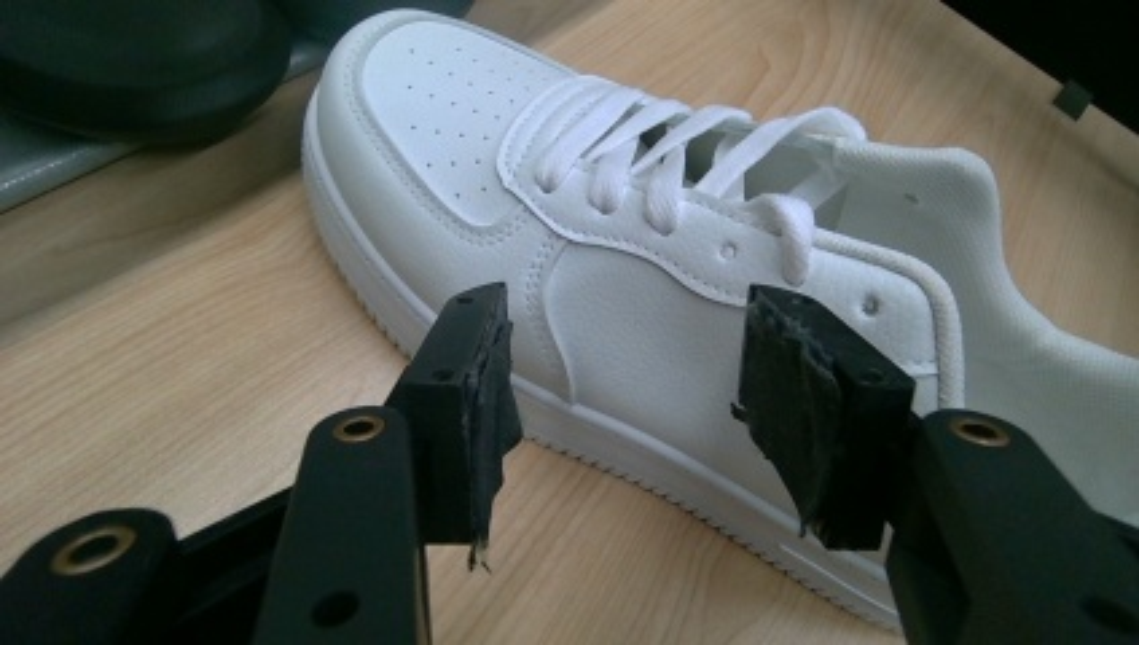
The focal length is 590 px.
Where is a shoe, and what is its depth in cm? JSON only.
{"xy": [500, 167], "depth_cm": 15.3}
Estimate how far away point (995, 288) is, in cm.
15.4
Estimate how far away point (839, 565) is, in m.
0.169
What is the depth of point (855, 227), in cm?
15.6
